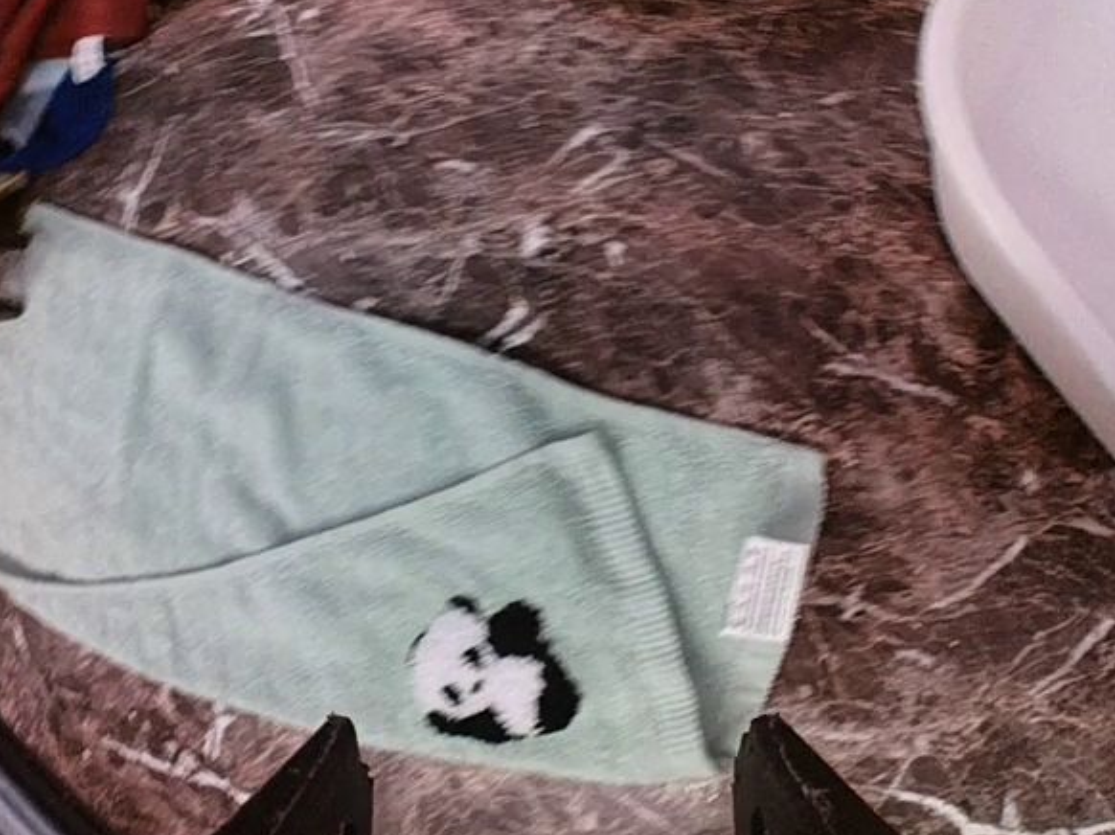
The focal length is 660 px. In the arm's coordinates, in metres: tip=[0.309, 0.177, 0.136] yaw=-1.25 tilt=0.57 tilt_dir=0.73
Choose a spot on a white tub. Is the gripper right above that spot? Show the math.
White tub: pixel (1050, 56)
Where the gripper would land: (643, 601)
Offset right in the picture ≈ 0.174 m
Offset up in the picture ≈ 0.200 m
Picture right, in the arm's axes = (cos(yaw), sin(yaw)) = (cos(-1.25), sin(-1.25)) = (0.315, -0.949)
Picture up, in the arm's axes = (-sin(yaw), cos(yaw)) = (0.949, 0.315)
Move = offset right × picture right + offset up × picture up = 0.174 × (0.315, -0.949) + 0.200 × (0.949, 0.315) = (0.245, -0.102) m
New position = tip + move = (0.309, 0.177) + (0.245, -0.102) = (0.554, 0.075) m
Length of the move = √(0.245² + (-0.102)²) = 0.265 m
Lined up (within 0.02 m)? 0.265 ≥ 0.02, so no
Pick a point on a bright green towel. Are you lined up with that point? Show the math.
Bright green towel: pixel (305, 510)
Where the gripper would land: (643, 601)
Offset right in the picture ≈ -0.136 m
Offset up in the picture ≈ 0.027 m
Picture right, in the arm's axes = (cos(yaw), sin(yaw)) = (cos(-1.25), sin(-1.25)) = (0.315, -0.949)
Picture up, in the arm's axes = (-sin(yaw), cos(yaw)) = (0.949, 0.315)
Move = offset right × picture right + offset up × picture up = -0.136 × (0.315, -0.949) + 0.027 × (0.949, 0.315) = (-0.017, 0.138) m
New position = tip + move = (0.309, 0.177) + (-0.017, 0.138) = (0.292, 0.315) m
Length of the move = √((-0.017)² + 0.138²) = 0.139 m
Lined up (within 0.02 m)? 0.139 ≥ 0.02, so no
